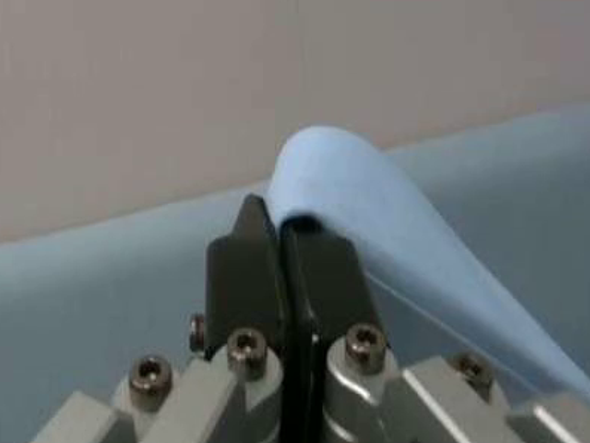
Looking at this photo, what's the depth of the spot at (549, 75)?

77.1 cm

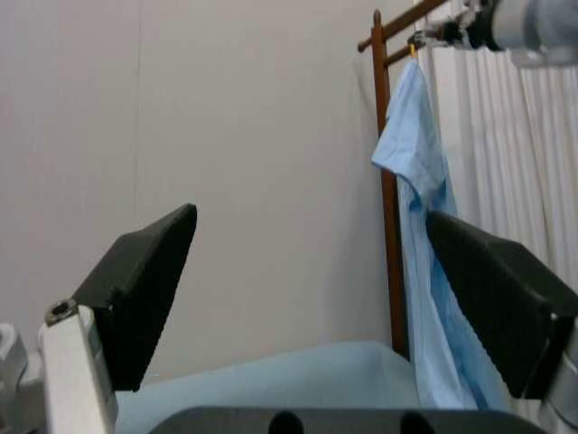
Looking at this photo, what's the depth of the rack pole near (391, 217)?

92.5 cm

